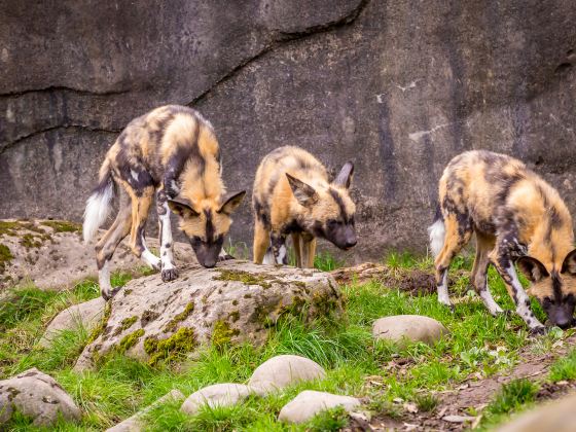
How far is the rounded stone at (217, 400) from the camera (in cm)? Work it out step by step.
Edge pixels: (180, 406), (253, 391)
True size: about 35.1 cm
Apparent size = sqrt((253 - 180)^2 + (406 - 391)^2) = 75 px
Focal length: about 1690 px
Depth = focal length * true size / apparent size = 1690 * 35.1 / 75 = 790.9 cm
